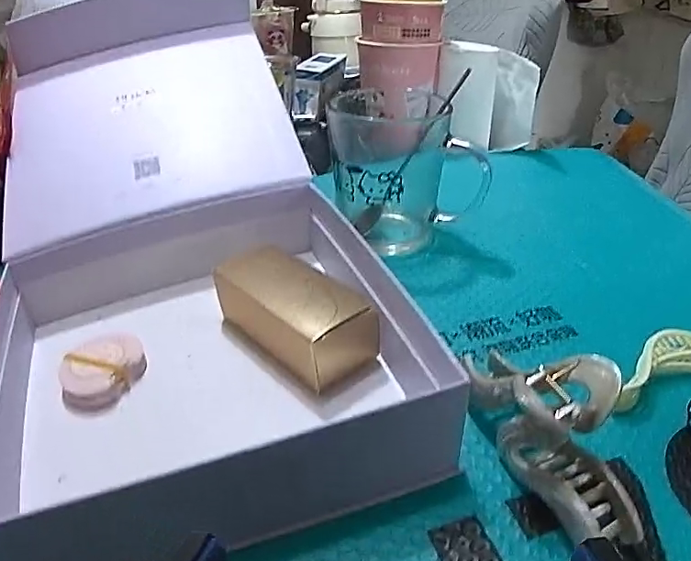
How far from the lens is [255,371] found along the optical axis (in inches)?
12.12

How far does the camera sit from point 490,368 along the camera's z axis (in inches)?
11.40

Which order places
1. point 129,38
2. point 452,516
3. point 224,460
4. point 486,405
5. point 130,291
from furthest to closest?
1. point 129,38
2. point 130,291
3. point 486,405
4. point 452,516
5. point 224,460

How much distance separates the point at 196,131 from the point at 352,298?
199mm

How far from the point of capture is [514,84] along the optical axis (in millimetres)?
531

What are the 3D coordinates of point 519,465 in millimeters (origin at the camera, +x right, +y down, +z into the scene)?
(78, 81, 233)

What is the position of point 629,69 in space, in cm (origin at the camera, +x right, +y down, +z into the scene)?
(114.2, -94.3, 204.0)

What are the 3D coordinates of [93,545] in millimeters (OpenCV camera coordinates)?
(-102, 98, 187)

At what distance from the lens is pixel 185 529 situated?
200 mm

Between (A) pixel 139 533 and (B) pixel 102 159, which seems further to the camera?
(B) pixel 102 159

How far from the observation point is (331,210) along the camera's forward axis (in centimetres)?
35.7

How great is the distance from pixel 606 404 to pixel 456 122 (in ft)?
1.33

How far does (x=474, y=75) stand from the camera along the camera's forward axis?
525 millimetres

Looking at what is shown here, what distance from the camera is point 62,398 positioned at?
0.30m

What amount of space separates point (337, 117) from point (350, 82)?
0.46m

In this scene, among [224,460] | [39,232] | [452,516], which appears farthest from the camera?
[39,232]

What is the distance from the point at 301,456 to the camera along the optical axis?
203 millimetres

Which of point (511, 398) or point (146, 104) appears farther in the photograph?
point (146, 104)

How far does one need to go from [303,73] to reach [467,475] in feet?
1.88

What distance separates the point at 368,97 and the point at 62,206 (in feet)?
0.77

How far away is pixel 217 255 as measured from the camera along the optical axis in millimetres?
388

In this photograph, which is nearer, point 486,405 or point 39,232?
point 486,405

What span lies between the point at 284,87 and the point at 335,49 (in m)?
0.26
